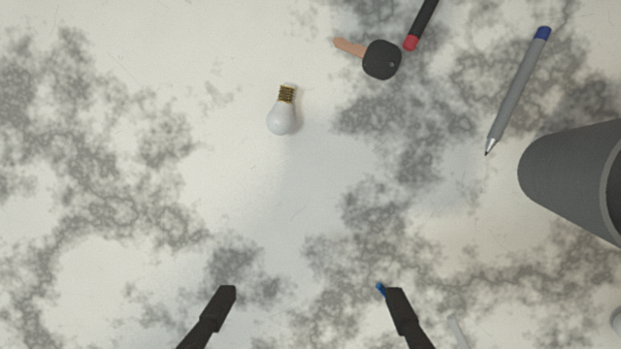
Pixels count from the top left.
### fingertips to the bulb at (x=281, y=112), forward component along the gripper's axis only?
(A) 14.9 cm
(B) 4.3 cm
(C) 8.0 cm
C

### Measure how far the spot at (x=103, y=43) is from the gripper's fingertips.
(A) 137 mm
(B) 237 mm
B

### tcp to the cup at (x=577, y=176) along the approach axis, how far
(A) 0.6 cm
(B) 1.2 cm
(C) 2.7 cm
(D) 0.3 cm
C

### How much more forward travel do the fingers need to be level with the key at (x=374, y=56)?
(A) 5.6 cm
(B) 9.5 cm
B

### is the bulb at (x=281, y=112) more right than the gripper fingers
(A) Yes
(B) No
B

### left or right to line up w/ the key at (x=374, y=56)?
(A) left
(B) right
B

